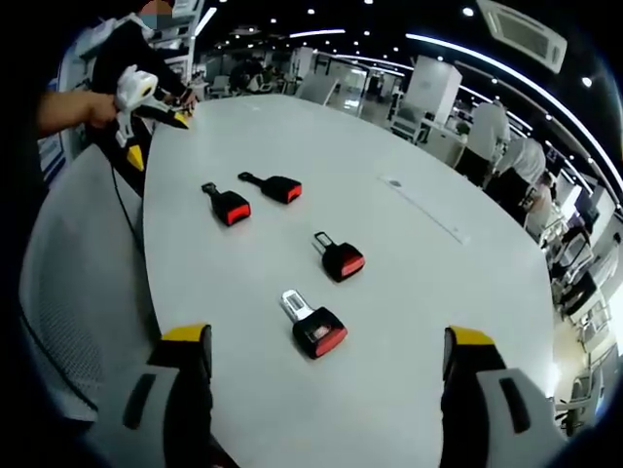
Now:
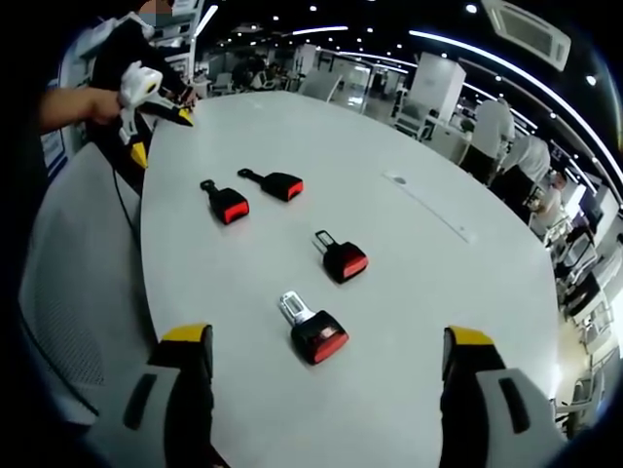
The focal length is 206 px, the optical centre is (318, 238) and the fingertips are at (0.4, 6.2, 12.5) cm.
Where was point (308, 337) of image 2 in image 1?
[310, 332]
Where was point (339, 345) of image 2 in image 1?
[338, 340]
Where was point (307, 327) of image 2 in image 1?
[307, 323]
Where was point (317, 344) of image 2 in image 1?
[318, 339]
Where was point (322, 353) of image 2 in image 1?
[323, 347]
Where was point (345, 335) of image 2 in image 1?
[344, 330]
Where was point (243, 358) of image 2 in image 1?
[247, 354]
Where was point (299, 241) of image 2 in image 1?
[299, 242]
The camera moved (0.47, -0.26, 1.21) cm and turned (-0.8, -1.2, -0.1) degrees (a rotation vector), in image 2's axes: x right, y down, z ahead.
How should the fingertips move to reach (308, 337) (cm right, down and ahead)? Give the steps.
Match in image 1: (310, 332)
Lens distortion: small
Corrected for the turn = (310, 332) rotated by (0.8, 1.2, 0.1) degrees = (314, 328)
Parallax in y = 328 - 337 = -9 px, too small to triangulate
Depth: about 18.9 cm
Right of the camera: about -1.0 cm
Down from the camera: about 9.8 cm
From the fingertips = (right, down, depth) - fingertips = (-1.0, 9.8, 18.9) - (0.4, 6.2, 12.5) = (-1.4, 3.6, 6.4) cm
Between the fingers? no
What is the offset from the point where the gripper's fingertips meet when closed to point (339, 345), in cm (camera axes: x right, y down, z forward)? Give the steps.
Match in image 1: (338, 340)
Lens distortion: small
Corrected for the turn = (338, 340) rotated by (0.8, 1.2, 0.1) degrees = (342, 337)
Parallax in y = 337 - 345 = -8 px, too small to triangulate
Depth: about 19.5 cm
Right of the camera: about 2.1 cm
Down from the camera: about 11.2 cm
From the fingertips = (right, down, depth) - fingertips = (2.1, 11.2, 19.5) - (0.4, 6.2, 12.5) = (1.7, 5.0, 7.0) cm
Between the fingers? no
